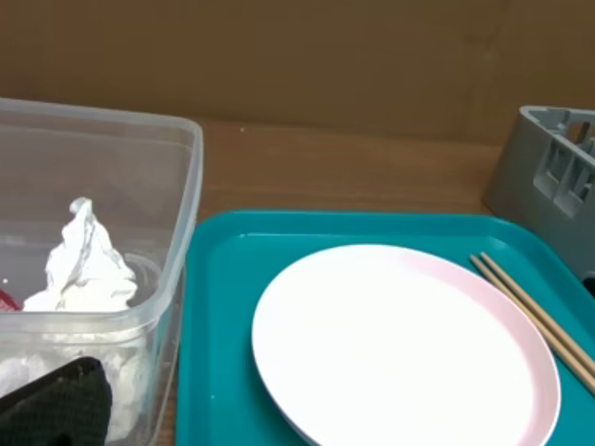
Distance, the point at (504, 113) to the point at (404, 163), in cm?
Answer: 17.4 cm.
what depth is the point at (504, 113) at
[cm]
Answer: 63.1 cm.
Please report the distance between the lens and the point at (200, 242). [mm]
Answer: 388 mm.
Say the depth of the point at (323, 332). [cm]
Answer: 32.9 cm.
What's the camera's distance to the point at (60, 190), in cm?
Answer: 35.4 cm.
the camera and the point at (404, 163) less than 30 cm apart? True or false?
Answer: False.
